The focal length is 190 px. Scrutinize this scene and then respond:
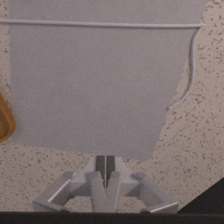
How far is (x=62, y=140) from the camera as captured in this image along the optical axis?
13.23 inches

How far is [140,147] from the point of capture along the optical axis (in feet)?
1.16

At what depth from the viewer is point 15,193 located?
384 millimetres

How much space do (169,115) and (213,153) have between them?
0.416 feet

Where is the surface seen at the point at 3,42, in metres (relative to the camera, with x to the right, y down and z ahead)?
(-0.154, -0.098, 0.262)

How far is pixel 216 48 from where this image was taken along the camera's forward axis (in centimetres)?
28.5

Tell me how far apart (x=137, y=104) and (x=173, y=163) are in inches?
5.91

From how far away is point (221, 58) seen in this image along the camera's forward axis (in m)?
0.29

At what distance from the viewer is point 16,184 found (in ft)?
1.23

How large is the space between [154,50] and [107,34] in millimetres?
73

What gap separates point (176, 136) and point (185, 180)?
11.3 centimetres

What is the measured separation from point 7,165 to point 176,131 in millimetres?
319

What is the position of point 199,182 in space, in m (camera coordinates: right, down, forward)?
(0.182, 0.145, 0.400)

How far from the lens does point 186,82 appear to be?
30.5 centimetres

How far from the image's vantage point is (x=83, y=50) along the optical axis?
0.896 feet

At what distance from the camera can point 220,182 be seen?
59.2 cm

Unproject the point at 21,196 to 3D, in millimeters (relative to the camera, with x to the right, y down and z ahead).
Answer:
(-188, 177, 389)
